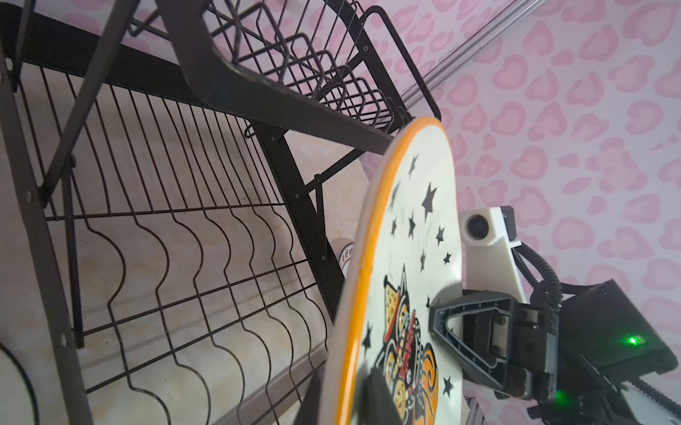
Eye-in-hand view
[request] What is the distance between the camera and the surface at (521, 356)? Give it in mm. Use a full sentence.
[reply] The surface at (521, 356) appears at a camera distance of 203mm.
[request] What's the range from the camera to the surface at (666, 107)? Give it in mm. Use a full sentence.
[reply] In this image, the depth of the surface at (666, 107) is roughly 530mm.
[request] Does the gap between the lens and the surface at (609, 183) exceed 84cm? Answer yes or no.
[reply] No
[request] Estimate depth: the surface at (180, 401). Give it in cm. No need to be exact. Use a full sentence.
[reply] The estimated depth of the surface at (180, 401) from the camera is 25cm.
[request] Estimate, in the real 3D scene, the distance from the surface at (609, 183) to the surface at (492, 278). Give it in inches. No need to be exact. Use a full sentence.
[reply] In the real scene, the surface at (609, 183) and the surface at (492, 278) are separated by 21in, point to point.
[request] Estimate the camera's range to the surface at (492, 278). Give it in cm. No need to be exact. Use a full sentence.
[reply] The camera is separated from the surface at (492, 278) by 25cm.
